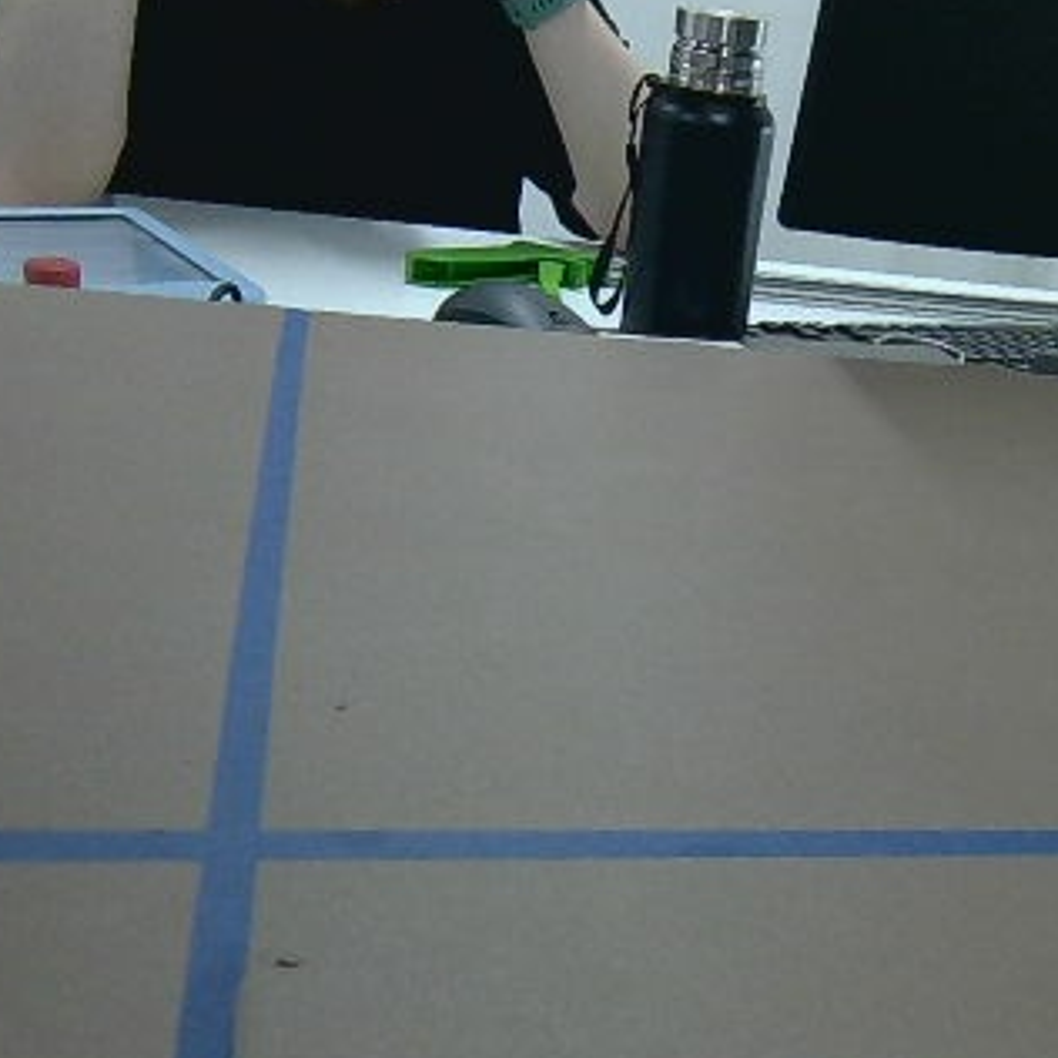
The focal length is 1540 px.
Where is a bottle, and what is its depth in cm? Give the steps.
Pixel: (704, 122)
Edge pixels: (638, 167), (765, 182)
Size in pixels = √((765 − 638)² + (182 − 167)²) = 128 px
Actual size ≈ 6.7 cm
Depth = focal length × actual size / size in pixels = 1540 × 6.7 / 128 = 80.6 cm
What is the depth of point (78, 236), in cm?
96.3
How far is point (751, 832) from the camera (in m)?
0.338
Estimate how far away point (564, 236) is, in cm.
133.2
